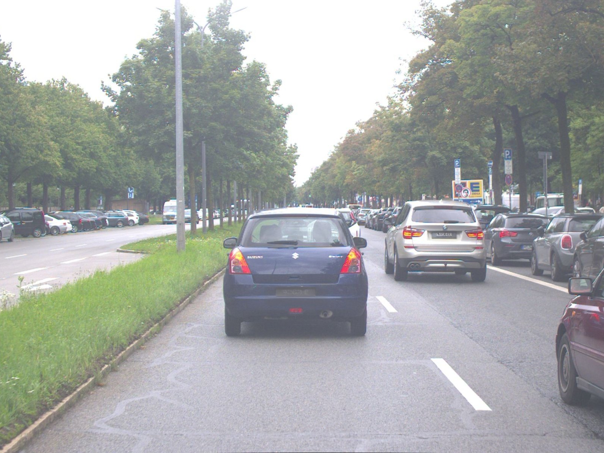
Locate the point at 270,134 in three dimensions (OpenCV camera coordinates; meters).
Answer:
(-1.30, -3.75, 53.31)

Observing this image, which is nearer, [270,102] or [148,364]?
[148,364]

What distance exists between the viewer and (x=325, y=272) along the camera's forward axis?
46.2 ft

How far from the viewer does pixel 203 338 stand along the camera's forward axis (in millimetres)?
14833

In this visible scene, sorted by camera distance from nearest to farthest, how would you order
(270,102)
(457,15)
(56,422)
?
(56,422)
(457,15)
(270,102)

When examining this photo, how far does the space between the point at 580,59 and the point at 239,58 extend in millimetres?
21611

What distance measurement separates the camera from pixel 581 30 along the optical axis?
31621mm

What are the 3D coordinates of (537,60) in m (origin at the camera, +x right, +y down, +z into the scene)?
(5.86, -4.11, 32.05)

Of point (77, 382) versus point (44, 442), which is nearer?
point (44, 442)

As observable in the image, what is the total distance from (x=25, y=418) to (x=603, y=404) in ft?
13.1

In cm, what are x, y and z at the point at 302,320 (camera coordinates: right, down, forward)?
(1, 101, 1399)

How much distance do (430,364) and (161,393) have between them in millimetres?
2975

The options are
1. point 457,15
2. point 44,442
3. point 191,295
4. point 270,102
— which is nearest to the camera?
point 44,442

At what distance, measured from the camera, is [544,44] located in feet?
103

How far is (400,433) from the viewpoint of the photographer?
8.71 m

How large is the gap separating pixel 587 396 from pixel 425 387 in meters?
1.85

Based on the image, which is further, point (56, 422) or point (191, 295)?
point (191, 295)

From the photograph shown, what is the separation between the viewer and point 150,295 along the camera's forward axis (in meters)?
16.3

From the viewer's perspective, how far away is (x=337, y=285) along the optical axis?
14.1 m

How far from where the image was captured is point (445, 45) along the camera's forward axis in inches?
1824

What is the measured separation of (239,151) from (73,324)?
49.6m

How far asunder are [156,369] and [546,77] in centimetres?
2304

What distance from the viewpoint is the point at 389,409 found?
967 centimetres
